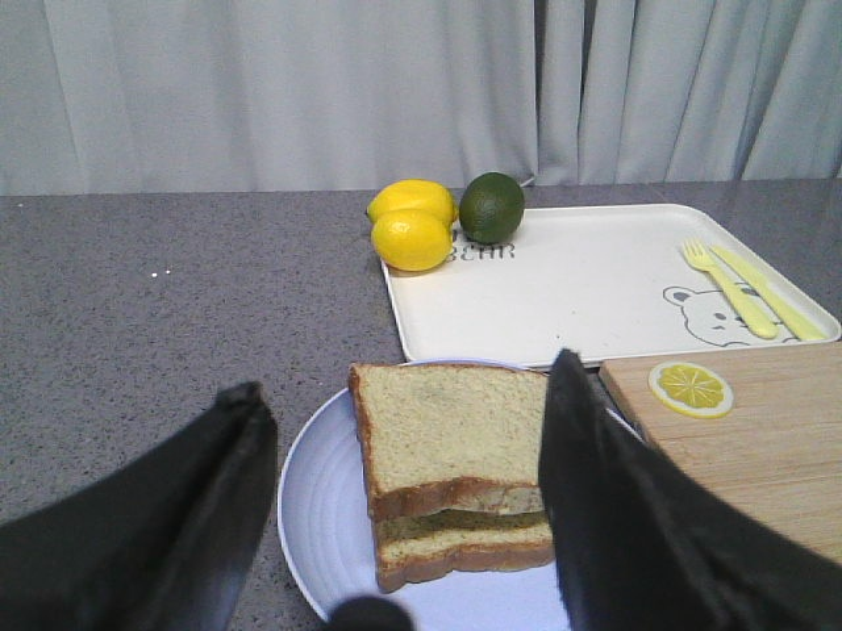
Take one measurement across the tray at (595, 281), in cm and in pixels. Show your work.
Real size ≈ 37.7 cm
Opposite edges: (390, 297), (781, 275)
Size in the image = √((781 - 390)² + (297 - 275)²) = 392 px
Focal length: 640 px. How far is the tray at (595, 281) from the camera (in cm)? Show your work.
Distance from the camera = focal length · real size / size in the image = 640 · 37.7 / 392 = 61.6 cm
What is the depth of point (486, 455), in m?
0.346
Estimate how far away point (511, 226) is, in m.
0.649
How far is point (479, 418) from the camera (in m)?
0.374
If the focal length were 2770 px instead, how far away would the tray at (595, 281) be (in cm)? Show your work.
Distance from the camera = focal length · real size / size in the image = 2770 · 37.7 / 392 = 266.4 cm
